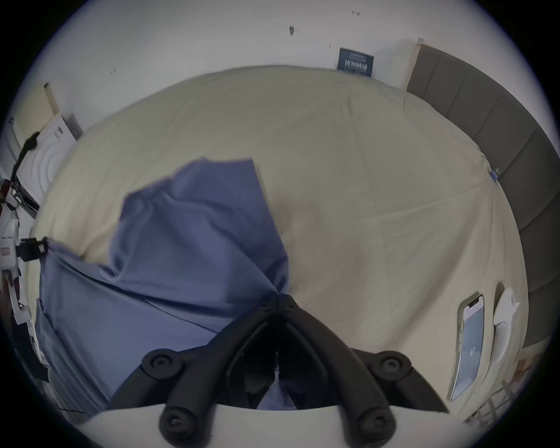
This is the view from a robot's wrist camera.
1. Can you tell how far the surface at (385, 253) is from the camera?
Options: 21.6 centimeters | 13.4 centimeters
13.4 centimeters
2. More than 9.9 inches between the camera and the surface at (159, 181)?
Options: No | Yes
No
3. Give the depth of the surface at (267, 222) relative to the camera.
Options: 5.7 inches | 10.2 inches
5.7 inches
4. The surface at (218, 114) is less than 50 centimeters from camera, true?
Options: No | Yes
Yes
